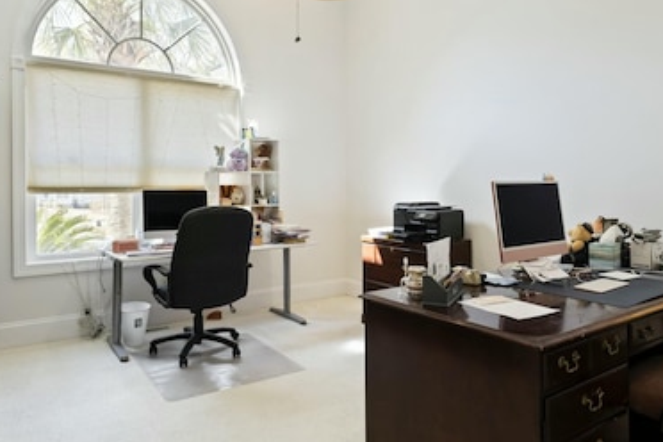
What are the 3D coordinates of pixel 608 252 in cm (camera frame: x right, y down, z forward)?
(145, 15, 266)

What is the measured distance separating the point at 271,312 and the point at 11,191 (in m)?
2.36

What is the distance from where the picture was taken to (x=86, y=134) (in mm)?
3879

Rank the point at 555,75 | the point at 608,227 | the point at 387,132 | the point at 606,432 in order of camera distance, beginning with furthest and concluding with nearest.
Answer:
the point at 387,132 > the point at 555,75 > the point at 608,227 > the point at 606,432

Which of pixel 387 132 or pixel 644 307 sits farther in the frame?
pixel 387 132

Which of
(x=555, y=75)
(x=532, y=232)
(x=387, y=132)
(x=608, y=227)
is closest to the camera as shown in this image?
(x=532, y=232)

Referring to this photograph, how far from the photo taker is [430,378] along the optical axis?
1822 millimetres

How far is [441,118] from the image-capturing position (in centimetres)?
431

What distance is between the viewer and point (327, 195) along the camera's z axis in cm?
524

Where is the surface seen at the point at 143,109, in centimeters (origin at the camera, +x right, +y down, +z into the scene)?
(-161, -96, 412)

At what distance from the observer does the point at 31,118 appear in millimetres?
3643

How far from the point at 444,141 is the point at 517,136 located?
70cm

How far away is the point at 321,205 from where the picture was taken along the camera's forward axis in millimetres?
5206

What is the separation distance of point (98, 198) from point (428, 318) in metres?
3.24

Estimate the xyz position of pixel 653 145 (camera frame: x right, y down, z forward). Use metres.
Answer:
(1.92, -0.47, 3.00)

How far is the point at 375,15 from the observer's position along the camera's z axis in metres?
4.87

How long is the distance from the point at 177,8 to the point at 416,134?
2.47 metres

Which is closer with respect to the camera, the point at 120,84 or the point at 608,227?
the point at 608,227

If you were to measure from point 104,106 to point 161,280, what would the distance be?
1509 millimetres

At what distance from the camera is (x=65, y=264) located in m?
3.81

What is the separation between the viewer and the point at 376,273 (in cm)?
430

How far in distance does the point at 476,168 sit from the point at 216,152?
2.30 metres

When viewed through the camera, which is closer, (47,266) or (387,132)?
(47,266)
